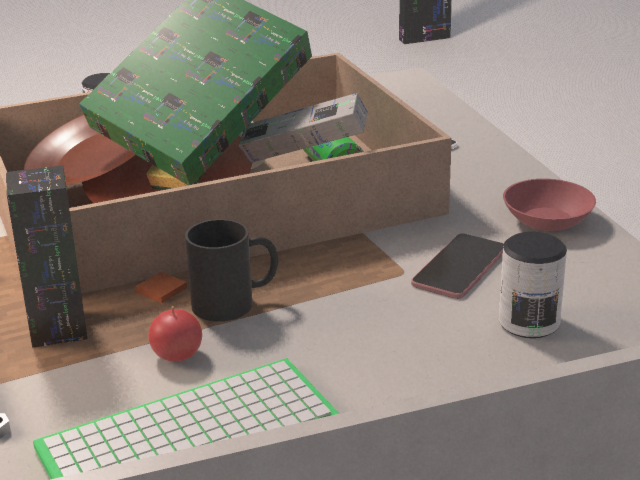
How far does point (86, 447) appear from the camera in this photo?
119.1 cm

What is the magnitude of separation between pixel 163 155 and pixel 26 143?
0.337m

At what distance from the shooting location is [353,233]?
1620mm

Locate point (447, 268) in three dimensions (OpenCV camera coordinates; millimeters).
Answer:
(168, 38, 1517)

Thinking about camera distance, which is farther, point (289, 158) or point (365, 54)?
point (365, 54)

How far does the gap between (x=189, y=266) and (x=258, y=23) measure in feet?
1.406

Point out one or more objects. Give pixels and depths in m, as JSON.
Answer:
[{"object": "keyboard", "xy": [187, 420], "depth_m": 1.226}, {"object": "tile", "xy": [161, 287], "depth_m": 1.487}]

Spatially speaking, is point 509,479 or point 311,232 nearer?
point 509,479

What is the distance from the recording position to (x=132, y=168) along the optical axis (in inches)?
67.28

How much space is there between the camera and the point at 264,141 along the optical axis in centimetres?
163.4

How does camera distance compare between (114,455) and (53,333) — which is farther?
(53,333)

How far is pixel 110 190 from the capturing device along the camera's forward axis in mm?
1659

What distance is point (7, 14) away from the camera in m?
4.779

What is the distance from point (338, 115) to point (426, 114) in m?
0.453

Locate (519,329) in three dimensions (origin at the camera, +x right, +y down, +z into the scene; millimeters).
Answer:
(238, 107, 1375)

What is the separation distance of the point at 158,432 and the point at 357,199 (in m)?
0.517

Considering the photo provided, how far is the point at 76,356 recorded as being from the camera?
4.486 feet

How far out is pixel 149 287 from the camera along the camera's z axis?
4.880 feet
